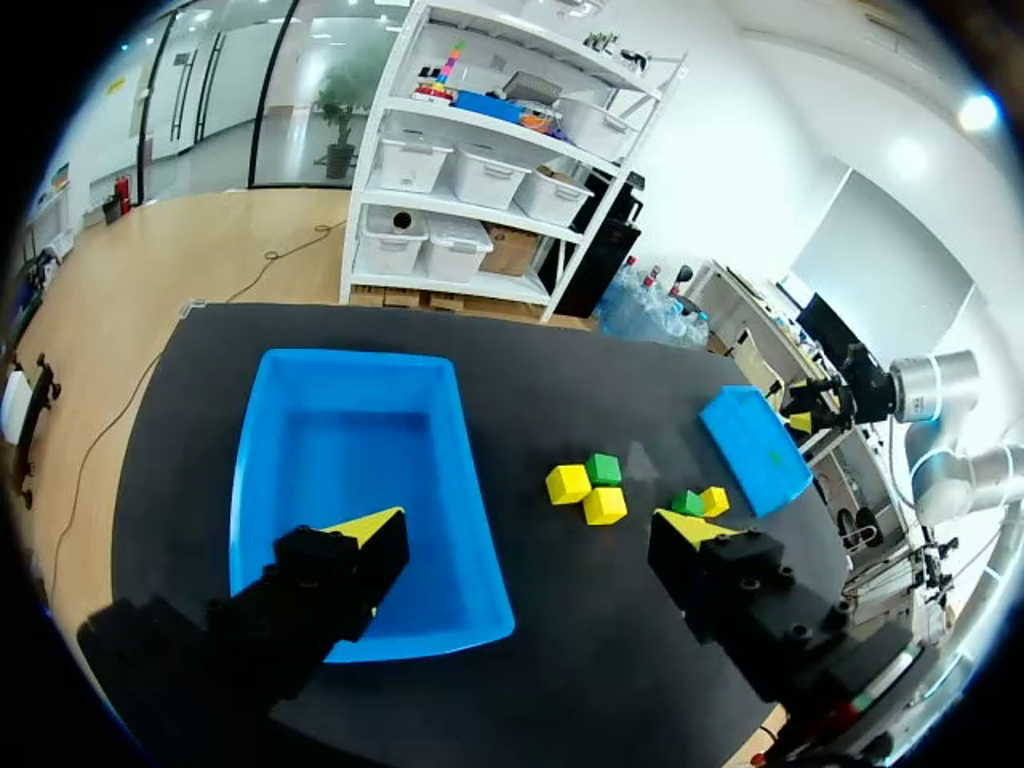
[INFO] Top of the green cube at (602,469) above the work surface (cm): 3
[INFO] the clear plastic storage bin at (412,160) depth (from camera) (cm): 102
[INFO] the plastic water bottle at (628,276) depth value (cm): 194
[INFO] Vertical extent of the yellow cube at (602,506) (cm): 3
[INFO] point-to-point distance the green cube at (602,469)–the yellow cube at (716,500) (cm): 18
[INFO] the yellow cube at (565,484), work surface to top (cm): 3
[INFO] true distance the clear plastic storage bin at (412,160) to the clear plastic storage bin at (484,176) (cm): 30
